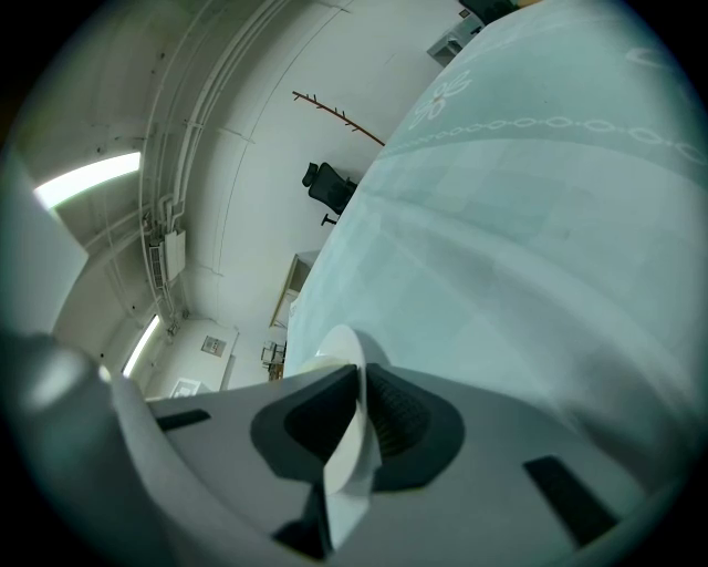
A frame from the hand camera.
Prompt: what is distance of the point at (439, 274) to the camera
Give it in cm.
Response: around 10 cm

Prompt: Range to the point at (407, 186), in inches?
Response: around 7 in

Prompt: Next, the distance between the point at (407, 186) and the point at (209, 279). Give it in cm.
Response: around 424 cm

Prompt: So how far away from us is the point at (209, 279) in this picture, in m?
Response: around 2.86 m

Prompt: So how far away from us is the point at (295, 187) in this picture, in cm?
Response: around 219 cm

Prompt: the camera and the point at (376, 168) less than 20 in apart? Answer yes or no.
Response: yes

